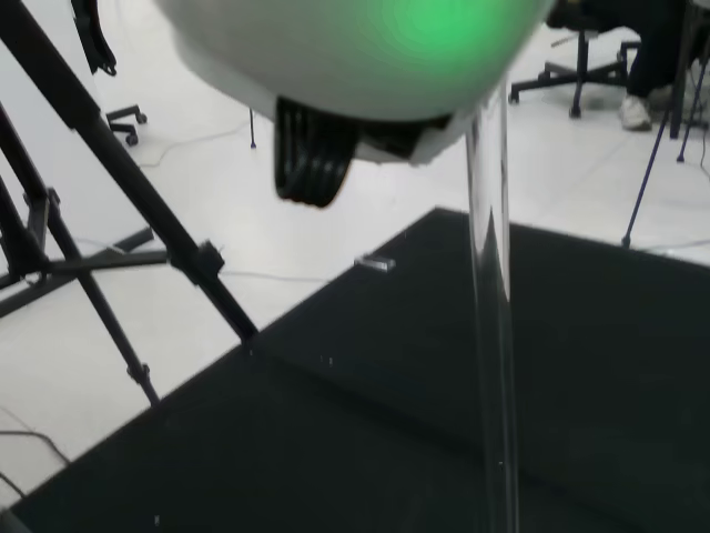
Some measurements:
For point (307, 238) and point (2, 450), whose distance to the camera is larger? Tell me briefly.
The more distant is point (307, 238).
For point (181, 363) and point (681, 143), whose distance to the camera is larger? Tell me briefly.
The more distant is point (681, 143).
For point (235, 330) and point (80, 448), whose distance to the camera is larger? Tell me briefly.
The more distant is point (80, 448).
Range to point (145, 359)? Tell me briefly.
I'd say 186 centimetres.
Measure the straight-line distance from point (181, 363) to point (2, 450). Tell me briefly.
My estimate is 46 centimetres.
